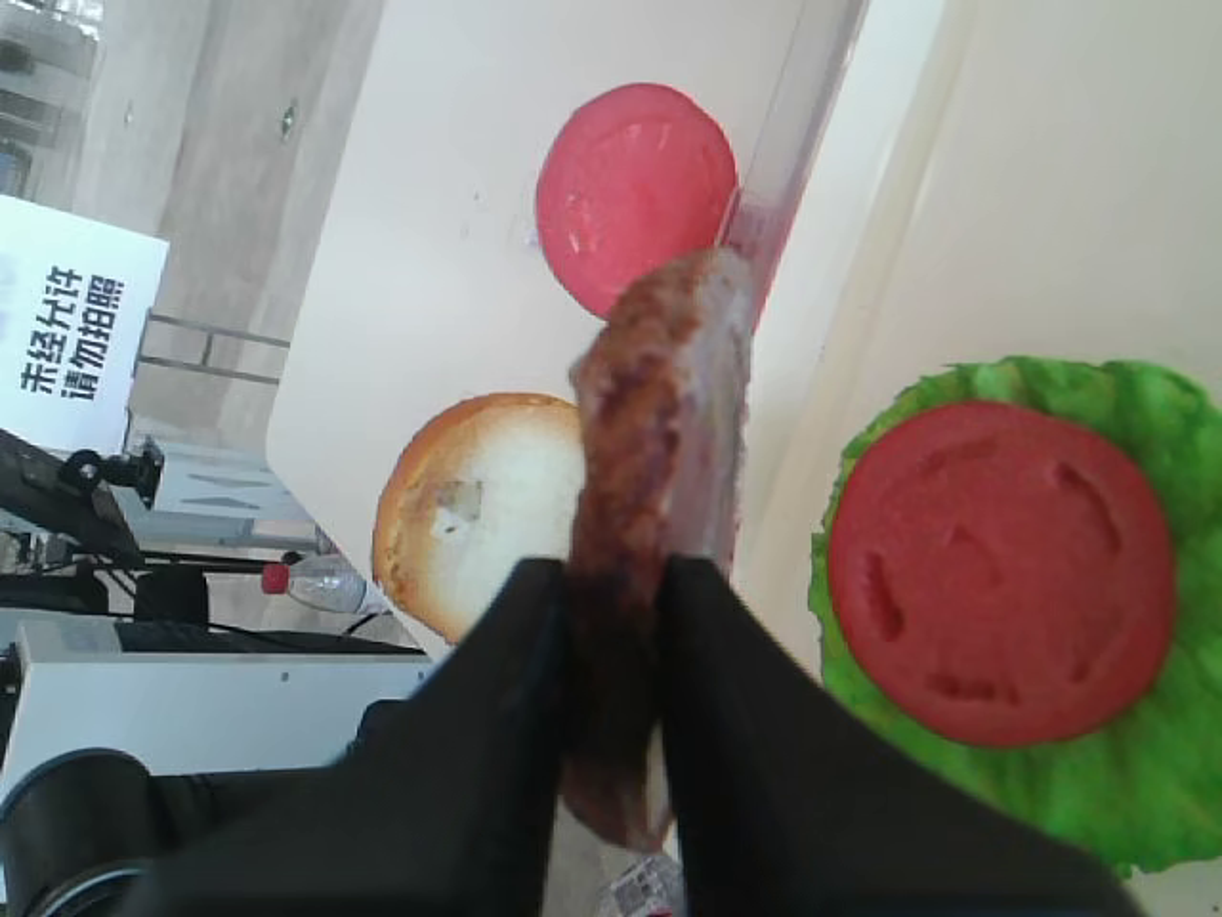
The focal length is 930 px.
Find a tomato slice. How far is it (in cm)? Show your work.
Position in the image: (1003, 554)
Edge pixels: (829, 574), (1173, 574)
Span in pixels = 1173 − 829 = 344 px
Physical span ≈ 8.1 cm
Distance = focal length × physical span / span in pixels = 930 × 8.1 / 344 = 21.9 cm
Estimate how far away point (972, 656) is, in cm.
22.0
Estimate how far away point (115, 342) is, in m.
2.94
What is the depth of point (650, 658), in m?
0.11
